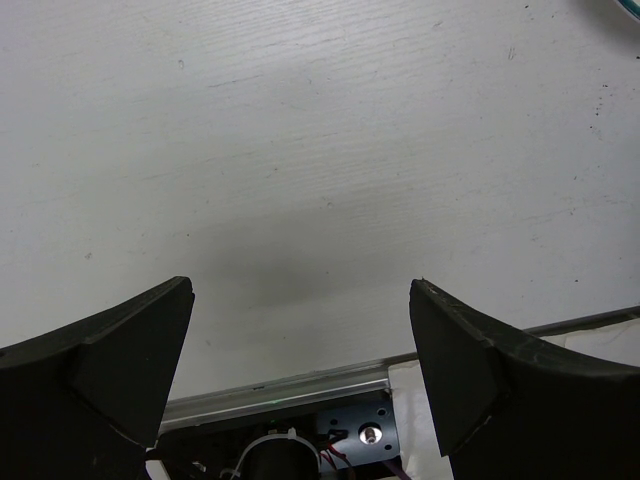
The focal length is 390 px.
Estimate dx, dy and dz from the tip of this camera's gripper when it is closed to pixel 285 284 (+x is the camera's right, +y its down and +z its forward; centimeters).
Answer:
(-1.4, 1.2, 13.3)

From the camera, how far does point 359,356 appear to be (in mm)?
309

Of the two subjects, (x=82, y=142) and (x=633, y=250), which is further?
(x=633, y=250)

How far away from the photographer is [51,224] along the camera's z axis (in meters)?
0.259

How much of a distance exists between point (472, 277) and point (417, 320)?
0.171 m

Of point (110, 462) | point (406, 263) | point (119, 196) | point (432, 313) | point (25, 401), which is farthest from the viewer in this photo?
point (406, 263)

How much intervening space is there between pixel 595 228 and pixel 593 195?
0.084 feet

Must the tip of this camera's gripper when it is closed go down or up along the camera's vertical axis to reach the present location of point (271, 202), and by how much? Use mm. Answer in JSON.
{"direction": "up", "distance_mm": 44}

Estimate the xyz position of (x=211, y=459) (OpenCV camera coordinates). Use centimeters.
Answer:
(-8.6, 18.5, 33.3)

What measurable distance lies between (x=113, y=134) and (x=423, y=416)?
0.317 m

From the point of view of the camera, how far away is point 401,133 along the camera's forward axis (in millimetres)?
248

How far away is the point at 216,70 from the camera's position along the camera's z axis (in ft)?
0.755

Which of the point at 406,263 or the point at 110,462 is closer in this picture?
the point at 110,462

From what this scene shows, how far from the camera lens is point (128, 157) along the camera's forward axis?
9.67 inches

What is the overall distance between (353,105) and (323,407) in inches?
9.24

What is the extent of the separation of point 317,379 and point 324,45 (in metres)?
0.242

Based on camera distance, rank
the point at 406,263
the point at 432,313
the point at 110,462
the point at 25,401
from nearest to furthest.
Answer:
the point at 25,401, the point at 110,462, the point at 432,313, the point at 406,263

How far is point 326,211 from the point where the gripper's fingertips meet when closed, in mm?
122

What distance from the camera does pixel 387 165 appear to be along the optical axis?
255 mm

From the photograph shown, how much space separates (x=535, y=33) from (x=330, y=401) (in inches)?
11.56

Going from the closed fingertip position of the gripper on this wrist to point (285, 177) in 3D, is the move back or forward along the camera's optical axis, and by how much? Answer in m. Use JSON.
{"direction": "forward", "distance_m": 0.105}

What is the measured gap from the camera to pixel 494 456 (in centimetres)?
8.0

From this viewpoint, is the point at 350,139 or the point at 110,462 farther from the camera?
the point at 350,139

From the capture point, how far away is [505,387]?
75 millimetres

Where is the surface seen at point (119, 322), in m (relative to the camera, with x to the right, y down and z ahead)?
(-0.048, 0.020, 0.098)

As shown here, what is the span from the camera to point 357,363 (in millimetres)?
312

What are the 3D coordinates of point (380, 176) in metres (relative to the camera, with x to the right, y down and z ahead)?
(0.045, -0.044, 0.258)
